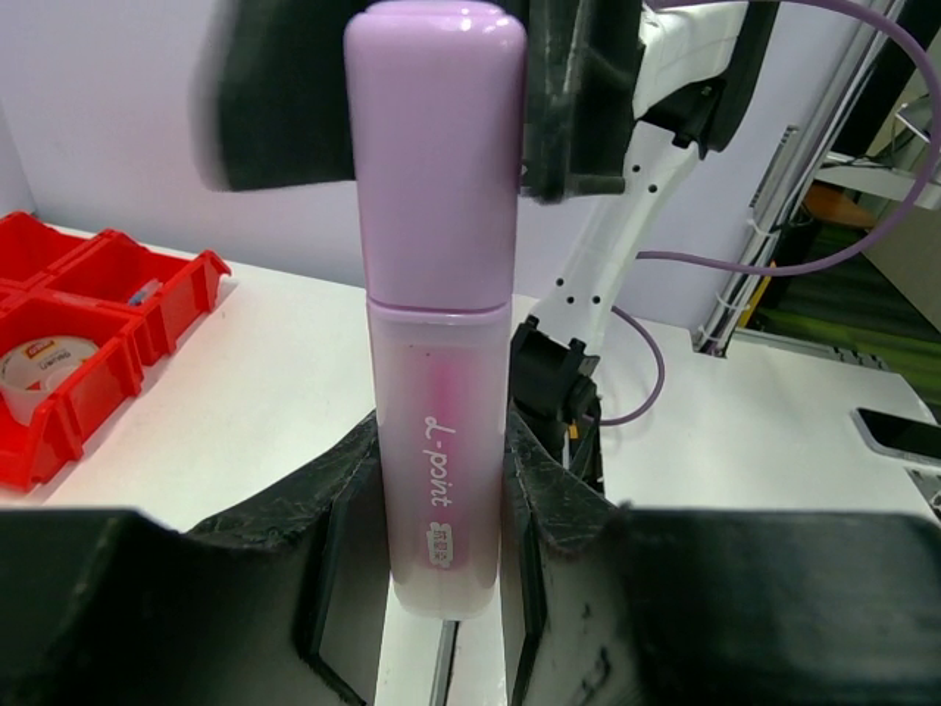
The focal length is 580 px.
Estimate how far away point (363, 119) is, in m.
0.074
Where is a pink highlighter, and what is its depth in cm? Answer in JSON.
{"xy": [435, 69], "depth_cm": 7.0}
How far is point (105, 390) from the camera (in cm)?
53.4
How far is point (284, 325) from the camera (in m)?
0.710
